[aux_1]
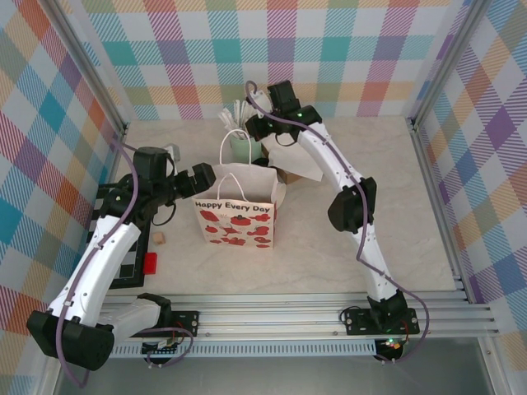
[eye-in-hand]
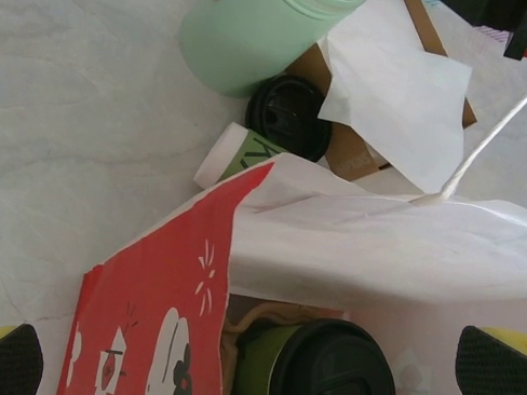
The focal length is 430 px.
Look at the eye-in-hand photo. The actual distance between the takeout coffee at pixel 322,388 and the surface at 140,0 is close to 0.36 metres.
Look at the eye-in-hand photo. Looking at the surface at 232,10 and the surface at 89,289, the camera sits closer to the surface at 89,289.
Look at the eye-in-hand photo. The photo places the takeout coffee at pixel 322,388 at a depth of 0.25 metres.
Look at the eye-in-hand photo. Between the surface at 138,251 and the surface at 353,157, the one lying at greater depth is the surface at 353,157.
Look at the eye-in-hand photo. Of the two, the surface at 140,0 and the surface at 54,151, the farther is the surface at 140,0.
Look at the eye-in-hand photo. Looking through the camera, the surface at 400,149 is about 0.44 metres away.
